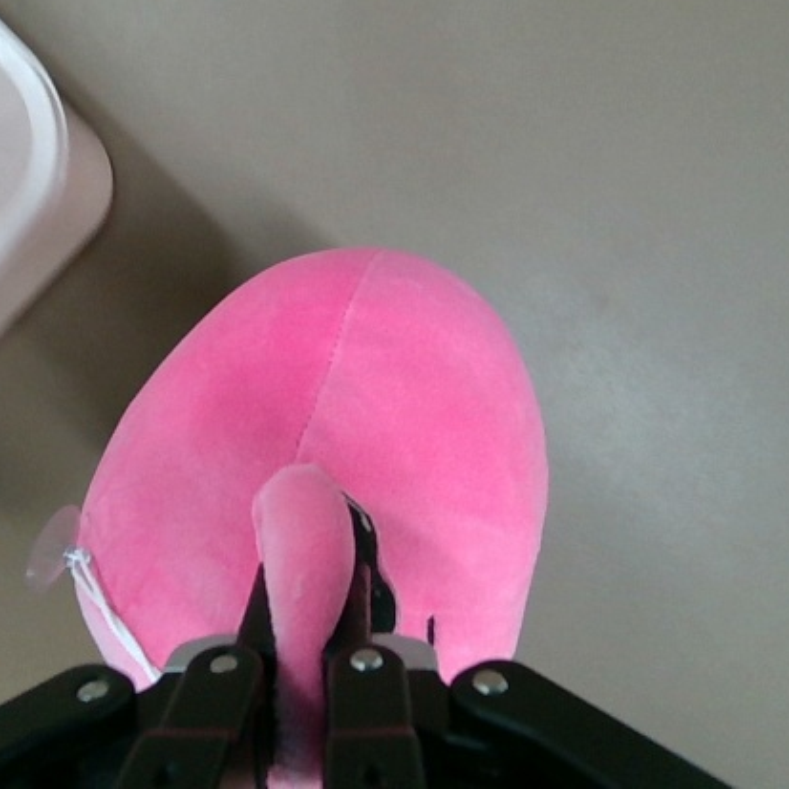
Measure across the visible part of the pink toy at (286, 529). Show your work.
Actual size ≈ 13.6 cm
Endpoints: (104, 653), (524, 370)
Apparent size = √((524 − 104)² + (653 − 370)²) = 506 px
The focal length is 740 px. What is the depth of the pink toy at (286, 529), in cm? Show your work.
Distance from the camera = focal length × actual size ÷ apparent size = 740 × 13.6 ÷ 506 = 19.9 cm
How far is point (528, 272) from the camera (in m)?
0.472
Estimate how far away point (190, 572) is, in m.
0.175
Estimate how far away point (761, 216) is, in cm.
46.2
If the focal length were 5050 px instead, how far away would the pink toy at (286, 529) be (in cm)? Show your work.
Distance from the camera = focal length × actual size ÷ apparent size = 5050 × 13.6 ÷ 506 = 135.7 cm
